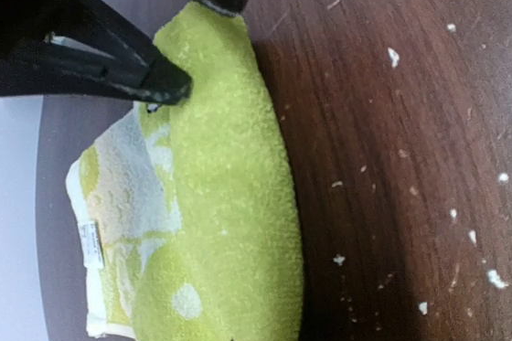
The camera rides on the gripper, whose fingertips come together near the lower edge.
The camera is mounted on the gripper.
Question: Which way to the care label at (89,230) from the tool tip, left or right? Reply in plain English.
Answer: Horizontally, the care label at (89,230) is offset from the gripper to the left.

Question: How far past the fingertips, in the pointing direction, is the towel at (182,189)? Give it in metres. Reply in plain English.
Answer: Only counting the approach direction, the towel at (182,189) is forward of the fingertip plane by 0.019 metres.

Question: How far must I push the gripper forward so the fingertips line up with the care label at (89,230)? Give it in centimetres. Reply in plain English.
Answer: Looking down the gripper's axis, the fingertips are behind the care label at (89,230) by 8.6 centimetres.

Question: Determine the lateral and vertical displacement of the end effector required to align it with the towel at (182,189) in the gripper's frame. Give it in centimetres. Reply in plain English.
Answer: To center the towel at (182,189) on the tool axis, the gripper moves 2.7 centimetres left and 4.4 centimetres up.

